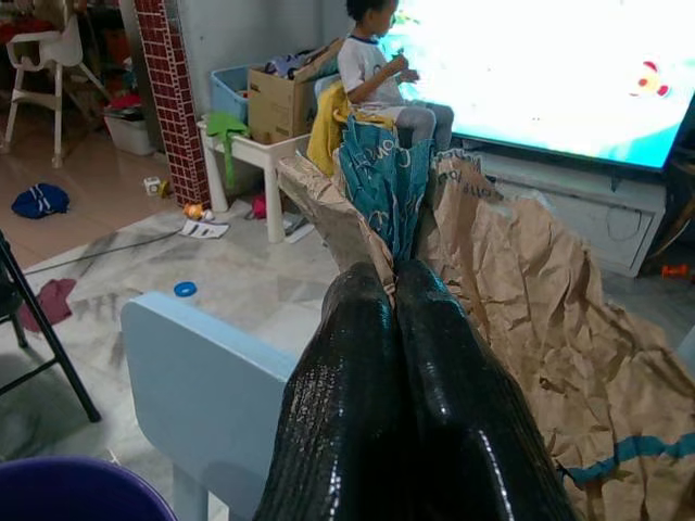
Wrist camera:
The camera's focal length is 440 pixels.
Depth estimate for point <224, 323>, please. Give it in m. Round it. 0.40
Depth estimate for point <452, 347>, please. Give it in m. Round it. 0.06
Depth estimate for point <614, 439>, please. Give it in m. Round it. 0.09
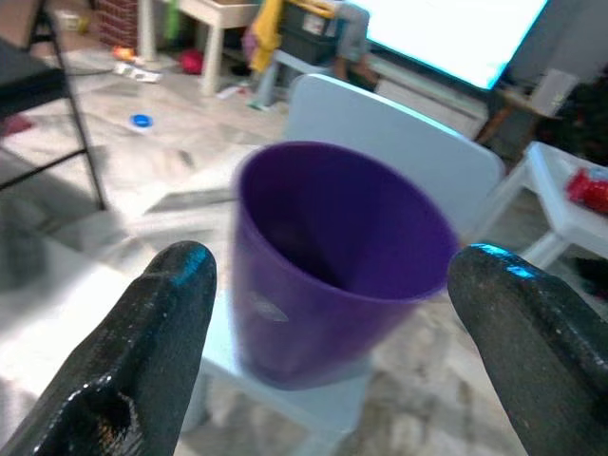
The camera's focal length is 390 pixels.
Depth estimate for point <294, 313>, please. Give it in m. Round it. 0.40
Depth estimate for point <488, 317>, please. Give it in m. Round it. 0.09
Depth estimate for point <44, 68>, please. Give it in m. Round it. 0.88
